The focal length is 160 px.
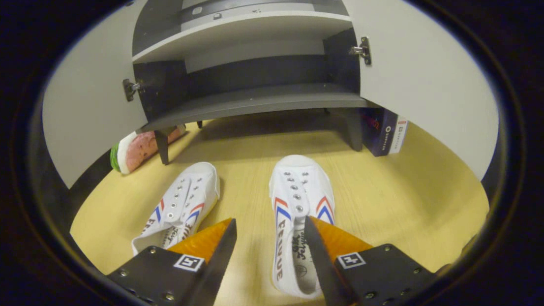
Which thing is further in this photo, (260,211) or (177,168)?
(177,168)

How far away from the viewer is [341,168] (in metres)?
0.264

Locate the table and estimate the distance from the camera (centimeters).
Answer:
[396, 196], 18.5 centimeters

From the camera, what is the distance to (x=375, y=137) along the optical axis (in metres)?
0.270

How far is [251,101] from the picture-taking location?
28.0cm

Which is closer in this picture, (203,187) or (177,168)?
(203,187)

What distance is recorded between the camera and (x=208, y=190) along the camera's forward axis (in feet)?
0.648

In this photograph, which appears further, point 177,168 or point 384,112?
point 177,168

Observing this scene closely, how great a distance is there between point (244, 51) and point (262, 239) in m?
0.546

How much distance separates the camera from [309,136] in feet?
1.255

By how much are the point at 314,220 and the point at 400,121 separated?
11.13 inches

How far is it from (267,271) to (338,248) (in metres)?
0.102

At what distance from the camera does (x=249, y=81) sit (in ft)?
1.520

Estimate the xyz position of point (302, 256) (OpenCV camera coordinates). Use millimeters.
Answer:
(30, 113, 120)

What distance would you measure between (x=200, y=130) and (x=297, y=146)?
34.9cm

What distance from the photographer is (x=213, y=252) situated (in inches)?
3.24

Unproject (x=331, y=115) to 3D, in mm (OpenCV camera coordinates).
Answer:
(199, -143, 486)

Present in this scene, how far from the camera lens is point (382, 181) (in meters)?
0.220
